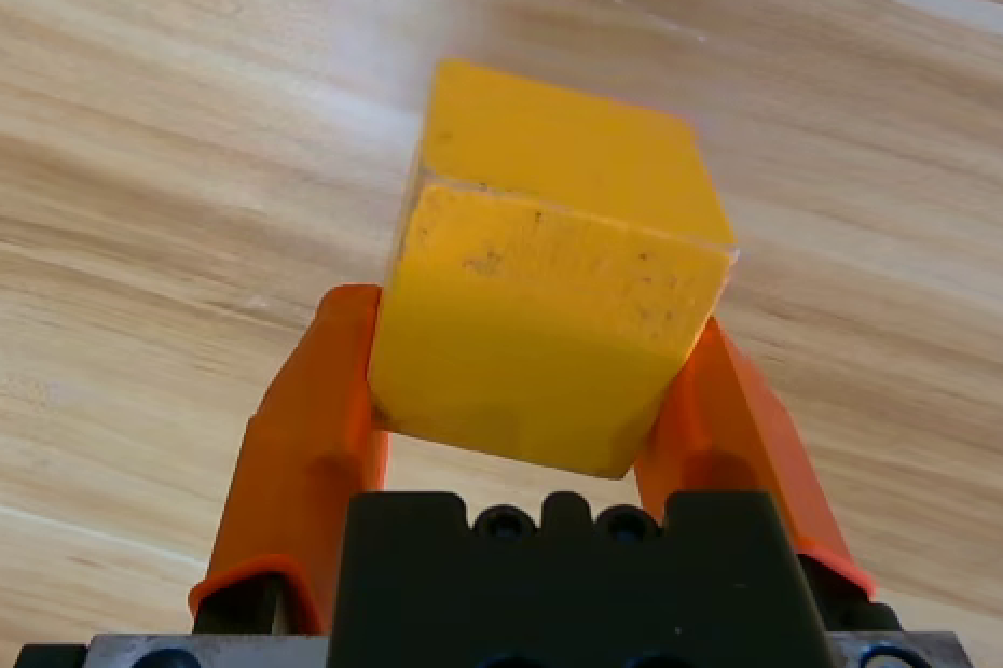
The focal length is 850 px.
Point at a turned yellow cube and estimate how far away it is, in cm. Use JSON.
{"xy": [564, 259], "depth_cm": 10.7}
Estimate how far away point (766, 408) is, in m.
0.110
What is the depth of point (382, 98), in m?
0.190
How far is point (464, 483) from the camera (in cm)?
23.8
